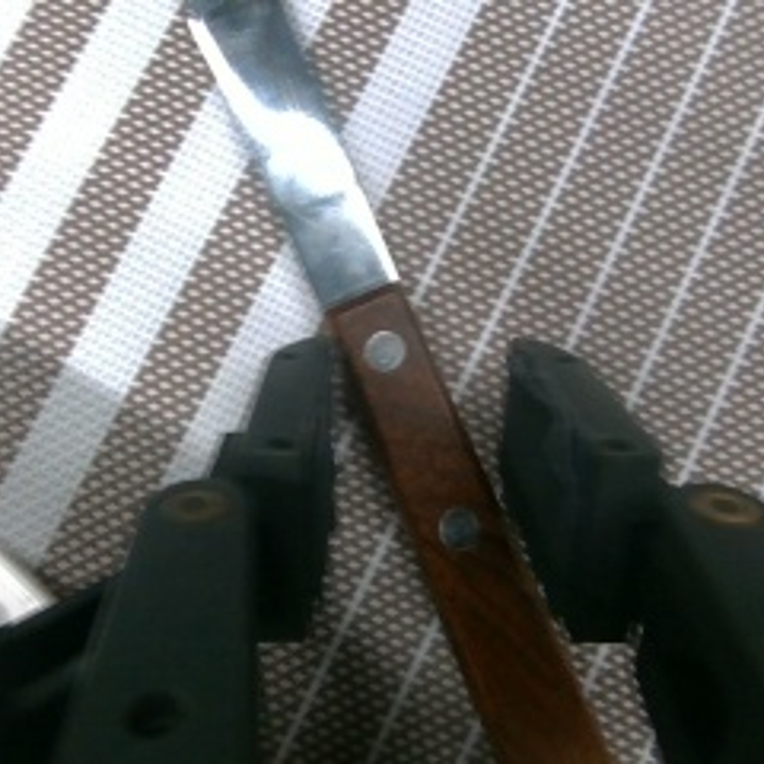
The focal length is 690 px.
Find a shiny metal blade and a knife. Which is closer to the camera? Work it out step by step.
Shiny metal blade: pixel (288, 97), depth ≈ 11.3 cm
Knife: pixel (507, 647), depth ≈ 8.9 cm
Depths: 8.9 < 11.3
Closer to the camera: knife
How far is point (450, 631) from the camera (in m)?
0.09
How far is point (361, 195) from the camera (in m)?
0.11
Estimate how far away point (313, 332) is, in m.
0.11
